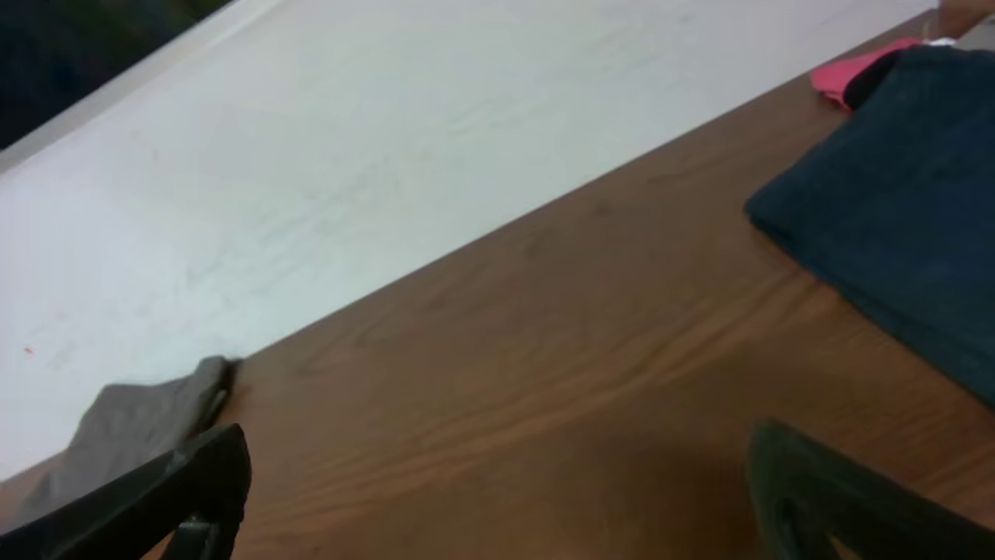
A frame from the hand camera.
> how far r the fingers from the dark blue garment seen at 879,209
Reply in plain English.
The dark blue garment seen at 879,209 sits 38.8 cm from the gripper's fingertips.
